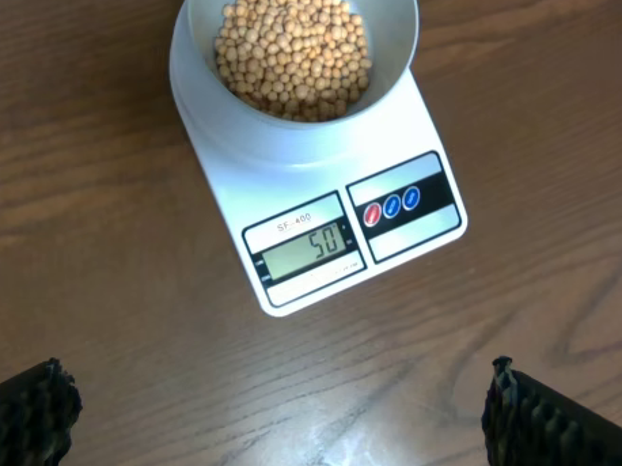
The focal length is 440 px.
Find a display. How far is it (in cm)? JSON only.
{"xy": [318, 243], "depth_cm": 28.6}
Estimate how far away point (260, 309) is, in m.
0.297
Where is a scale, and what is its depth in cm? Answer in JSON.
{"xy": [337, 192], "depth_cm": 28.5}
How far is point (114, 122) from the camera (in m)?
0.294
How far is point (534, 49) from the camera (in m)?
0.331
